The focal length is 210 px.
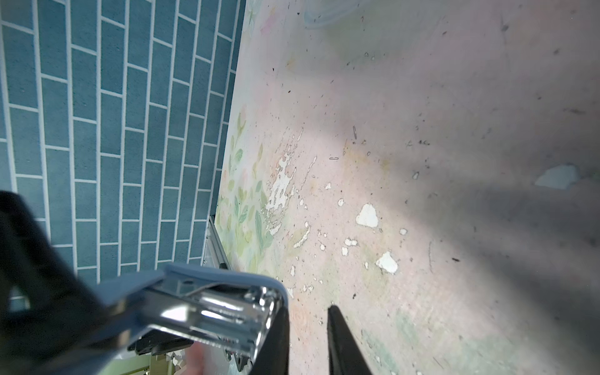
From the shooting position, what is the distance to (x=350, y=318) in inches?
6.95

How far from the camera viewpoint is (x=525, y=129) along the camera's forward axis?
9.8 cm

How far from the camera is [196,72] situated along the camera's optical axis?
0.52 m

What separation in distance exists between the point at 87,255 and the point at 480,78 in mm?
783

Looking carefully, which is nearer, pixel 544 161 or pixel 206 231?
pixel 544 161

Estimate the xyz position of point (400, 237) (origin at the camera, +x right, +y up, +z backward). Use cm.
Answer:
(6.5, -2.6, -14.5)

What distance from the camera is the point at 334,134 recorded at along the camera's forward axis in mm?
205

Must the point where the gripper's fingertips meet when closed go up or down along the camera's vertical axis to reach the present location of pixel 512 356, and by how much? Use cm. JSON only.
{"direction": "down", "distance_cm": 1.9}

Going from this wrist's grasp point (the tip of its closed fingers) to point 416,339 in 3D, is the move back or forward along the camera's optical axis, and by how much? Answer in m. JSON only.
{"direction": "forward", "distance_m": 0.038}

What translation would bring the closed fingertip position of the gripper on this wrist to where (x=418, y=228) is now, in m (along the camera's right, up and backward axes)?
(0.074, 0.031, -0.041)

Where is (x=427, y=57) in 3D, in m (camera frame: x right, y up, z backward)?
(0.079, 0.084, -0.138)

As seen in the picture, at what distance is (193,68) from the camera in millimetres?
509

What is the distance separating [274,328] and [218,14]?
2.117 feet

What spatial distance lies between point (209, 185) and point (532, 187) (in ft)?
2.14

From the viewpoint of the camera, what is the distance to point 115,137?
0.48 metres

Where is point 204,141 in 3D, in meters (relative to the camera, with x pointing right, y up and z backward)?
(-0.275, 0.139, -0.575)

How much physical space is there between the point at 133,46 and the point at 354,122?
53.4 cm

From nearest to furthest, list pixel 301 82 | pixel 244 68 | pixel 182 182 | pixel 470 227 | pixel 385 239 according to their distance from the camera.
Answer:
pixel 470 227 → pixel 385 239 → pixel 301 82 → pixel 244 68 → pixel 182 182

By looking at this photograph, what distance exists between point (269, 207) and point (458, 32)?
0.855ft

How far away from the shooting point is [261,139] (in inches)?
14.00

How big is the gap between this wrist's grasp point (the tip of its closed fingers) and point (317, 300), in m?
0.13

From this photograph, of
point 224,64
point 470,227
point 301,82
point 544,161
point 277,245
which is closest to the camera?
point 544,161

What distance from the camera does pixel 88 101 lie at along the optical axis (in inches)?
17.23

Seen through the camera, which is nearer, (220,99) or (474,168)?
(474,168)

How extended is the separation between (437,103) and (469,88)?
0.053 feet

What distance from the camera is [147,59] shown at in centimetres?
46.2

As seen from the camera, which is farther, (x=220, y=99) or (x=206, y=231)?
(x=206, y=231)
